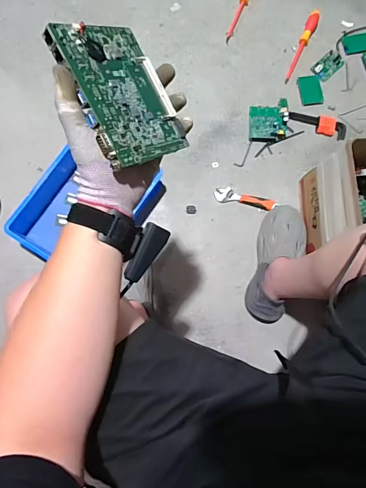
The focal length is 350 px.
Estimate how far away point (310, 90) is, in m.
1.063
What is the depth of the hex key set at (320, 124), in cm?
104.2
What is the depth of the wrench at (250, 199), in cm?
100.3
